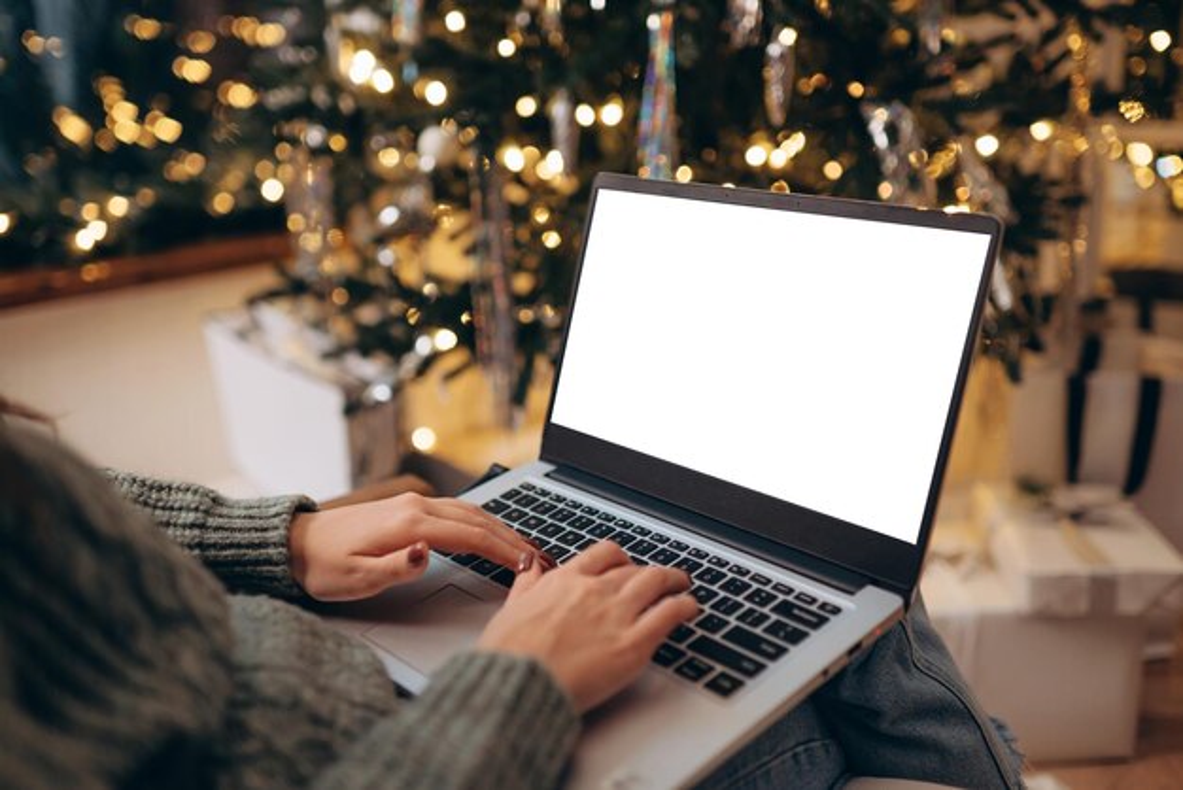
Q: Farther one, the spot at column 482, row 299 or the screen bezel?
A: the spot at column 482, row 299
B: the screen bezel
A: A
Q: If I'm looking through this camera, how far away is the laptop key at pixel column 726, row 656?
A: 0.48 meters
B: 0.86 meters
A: B
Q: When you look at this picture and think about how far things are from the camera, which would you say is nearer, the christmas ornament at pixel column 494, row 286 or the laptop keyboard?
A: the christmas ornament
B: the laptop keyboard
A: B
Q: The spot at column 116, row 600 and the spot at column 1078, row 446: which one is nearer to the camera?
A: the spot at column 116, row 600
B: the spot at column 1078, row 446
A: A
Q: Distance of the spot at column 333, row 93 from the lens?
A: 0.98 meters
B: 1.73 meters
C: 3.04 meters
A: B
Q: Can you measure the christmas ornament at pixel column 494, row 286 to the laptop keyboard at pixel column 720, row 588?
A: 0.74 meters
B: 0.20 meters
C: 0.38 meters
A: A
